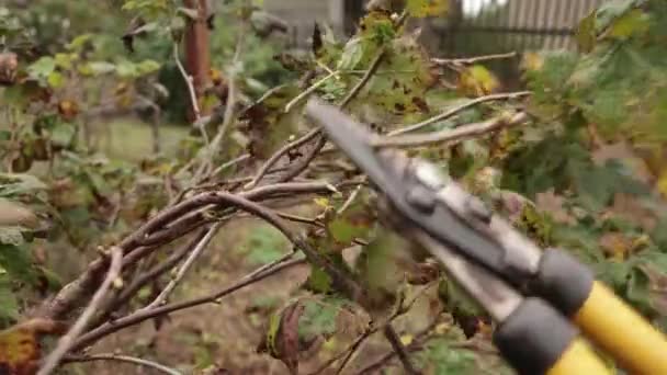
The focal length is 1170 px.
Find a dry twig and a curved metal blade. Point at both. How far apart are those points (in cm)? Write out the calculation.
Dry twig: pixel (451, 133), depth ≈ 81.4 cm
Curved metal blade: pixel (400, 191), depth ≈ 80.6 cm
Offset across the image ≈ 5.4 cm
Depth offset = 81.4 - 80.6 = 0.8 cm
Distance = sqrt(offset across the image^2 + depth offset^2) = sqrt(5.4^2 + 0.8^2) = 5.5 cm
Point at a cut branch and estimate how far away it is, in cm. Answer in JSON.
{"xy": [180, 305], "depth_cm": 116.2}
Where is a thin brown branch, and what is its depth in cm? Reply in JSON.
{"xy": [151, 228], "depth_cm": 104.9}
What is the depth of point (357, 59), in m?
1.11
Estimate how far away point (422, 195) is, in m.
0.80
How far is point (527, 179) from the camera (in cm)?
112.4
